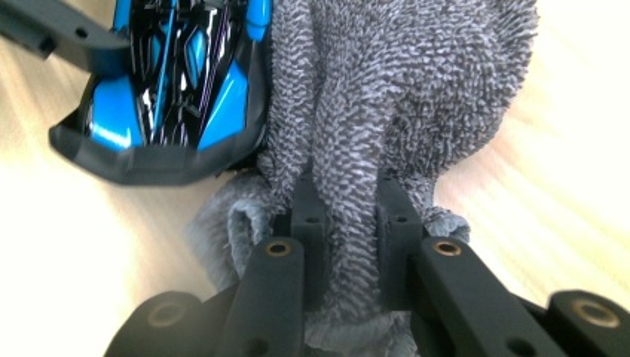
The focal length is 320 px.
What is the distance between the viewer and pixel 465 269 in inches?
2.39

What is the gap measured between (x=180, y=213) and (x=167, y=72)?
52 millimetres

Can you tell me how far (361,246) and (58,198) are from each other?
12.4cm

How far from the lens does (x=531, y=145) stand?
0.410 ft

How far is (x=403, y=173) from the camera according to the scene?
95 mm

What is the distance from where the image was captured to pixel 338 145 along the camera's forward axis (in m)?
0.08

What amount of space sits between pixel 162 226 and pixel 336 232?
7.7 cm

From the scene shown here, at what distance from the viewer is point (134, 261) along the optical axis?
120 mm

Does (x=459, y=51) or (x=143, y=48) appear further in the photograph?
(x=143, y=48)

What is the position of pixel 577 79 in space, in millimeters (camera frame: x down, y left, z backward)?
(-41, -108, -132)

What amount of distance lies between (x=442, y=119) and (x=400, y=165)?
1.7 cm

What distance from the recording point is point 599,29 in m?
0.14

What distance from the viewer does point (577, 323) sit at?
51 mm

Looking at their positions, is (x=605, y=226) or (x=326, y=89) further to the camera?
(x=605, y=226)

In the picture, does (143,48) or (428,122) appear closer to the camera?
(428,122)

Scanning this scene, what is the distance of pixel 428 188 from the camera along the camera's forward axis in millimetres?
96

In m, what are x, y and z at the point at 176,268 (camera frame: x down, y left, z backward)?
(0.033, 0.051, -0.118)

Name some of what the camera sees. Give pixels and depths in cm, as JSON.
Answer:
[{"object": "car", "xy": [179, 82], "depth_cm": 10.7}, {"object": "cloth", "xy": [387, 95], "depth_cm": 7.9}]
